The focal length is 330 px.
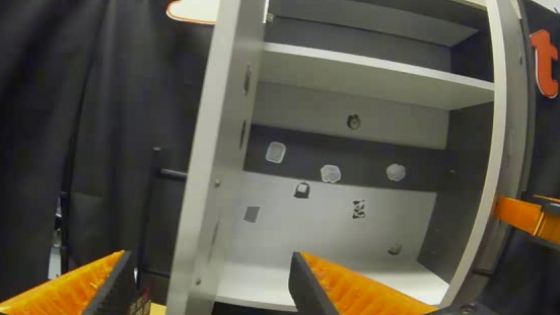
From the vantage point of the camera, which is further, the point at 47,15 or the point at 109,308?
the point at 47,15

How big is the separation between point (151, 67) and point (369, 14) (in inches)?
21.00

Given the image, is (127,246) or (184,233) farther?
(127,246)

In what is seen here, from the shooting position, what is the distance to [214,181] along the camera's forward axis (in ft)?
0.701

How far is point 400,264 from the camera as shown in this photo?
71.9 cm

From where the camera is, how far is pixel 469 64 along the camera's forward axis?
0.622 metres

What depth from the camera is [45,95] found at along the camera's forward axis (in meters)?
0.520

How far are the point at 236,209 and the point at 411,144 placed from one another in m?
0.438

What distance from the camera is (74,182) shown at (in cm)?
66.1

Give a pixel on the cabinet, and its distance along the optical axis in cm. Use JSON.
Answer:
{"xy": [368, 79], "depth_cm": 56.4}

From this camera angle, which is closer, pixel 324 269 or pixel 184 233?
pixel 324 269

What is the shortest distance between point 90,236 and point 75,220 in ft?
0.209

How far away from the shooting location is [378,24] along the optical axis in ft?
2.125

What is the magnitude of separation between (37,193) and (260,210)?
1.621 feet

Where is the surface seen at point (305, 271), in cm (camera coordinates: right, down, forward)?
(1.3, 5.8, 13.7)

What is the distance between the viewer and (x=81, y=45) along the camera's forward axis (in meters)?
0.579

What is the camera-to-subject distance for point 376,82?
58.1 cm

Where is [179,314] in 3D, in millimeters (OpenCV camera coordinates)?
(-64, 130, 199)
